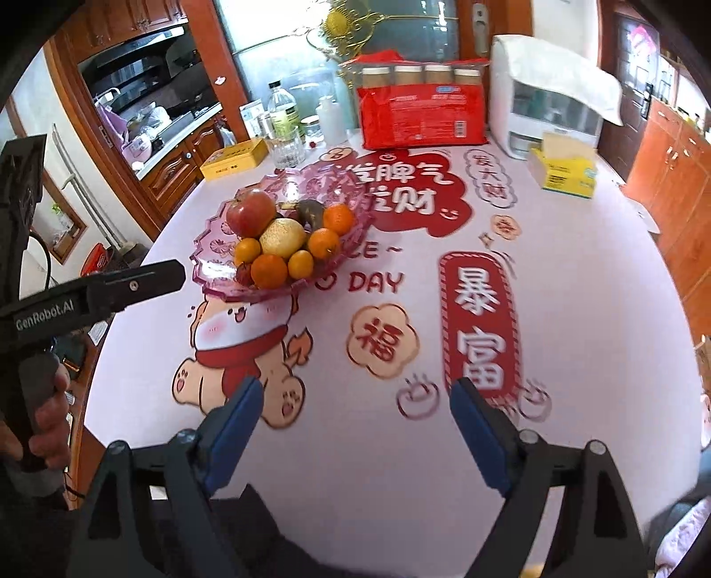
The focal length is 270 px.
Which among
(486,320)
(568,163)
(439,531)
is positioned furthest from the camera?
(568,163)

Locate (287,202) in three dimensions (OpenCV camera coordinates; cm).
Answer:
(-11.9, -17.9, 43.4)

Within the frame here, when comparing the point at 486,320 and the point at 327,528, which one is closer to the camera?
the point at 327,528

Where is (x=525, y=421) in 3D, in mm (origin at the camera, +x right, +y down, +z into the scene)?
(179, 122, 228)

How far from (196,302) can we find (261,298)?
0.196 m

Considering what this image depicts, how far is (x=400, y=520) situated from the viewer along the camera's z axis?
0.201m

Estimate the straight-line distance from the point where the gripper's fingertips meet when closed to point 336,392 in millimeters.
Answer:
165

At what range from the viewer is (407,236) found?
0.385 m

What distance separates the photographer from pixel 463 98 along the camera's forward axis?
41.7cm

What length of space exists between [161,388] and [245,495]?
0.206m

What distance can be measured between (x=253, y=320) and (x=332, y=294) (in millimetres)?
114

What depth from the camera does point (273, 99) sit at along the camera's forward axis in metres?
0.513

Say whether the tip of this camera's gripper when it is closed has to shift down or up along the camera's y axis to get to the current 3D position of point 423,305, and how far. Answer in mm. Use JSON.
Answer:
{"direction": "up", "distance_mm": 37}

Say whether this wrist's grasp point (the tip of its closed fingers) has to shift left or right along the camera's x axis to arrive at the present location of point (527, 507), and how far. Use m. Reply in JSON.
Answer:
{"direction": "right", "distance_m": 0.043}

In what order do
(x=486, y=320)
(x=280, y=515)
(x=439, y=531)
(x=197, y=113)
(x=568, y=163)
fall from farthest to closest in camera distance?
1. (x=197, y=113)
2. (x=568, y=163)
3. (x=486, y=320)
4. (x=280, y=515)
5. (x=439, y=531)

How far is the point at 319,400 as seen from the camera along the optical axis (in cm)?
28.0

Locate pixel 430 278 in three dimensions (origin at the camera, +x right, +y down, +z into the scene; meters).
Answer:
(0.096, -0.036, 0.339)

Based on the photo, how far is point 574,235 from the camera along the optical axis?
339 millimetres

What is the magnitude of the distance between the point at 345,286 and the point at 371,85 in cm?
42.6

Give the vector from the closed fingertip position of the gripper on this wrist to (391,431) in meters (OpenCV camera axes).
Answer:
(0.034, 0.090, 0.122)

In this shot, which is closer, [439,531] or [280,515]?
[439,531]

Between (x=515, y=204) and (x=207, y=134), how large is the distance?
1.912 m

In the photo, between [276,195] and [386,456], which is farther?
[276,195]

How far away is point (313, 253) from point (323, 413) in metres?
0.190

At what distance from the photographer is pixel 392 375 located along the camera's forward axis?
0.283 m

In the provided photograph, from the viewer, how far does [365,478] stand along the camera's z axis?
0.753ft

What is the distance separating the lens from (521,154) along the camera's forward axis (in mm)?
454
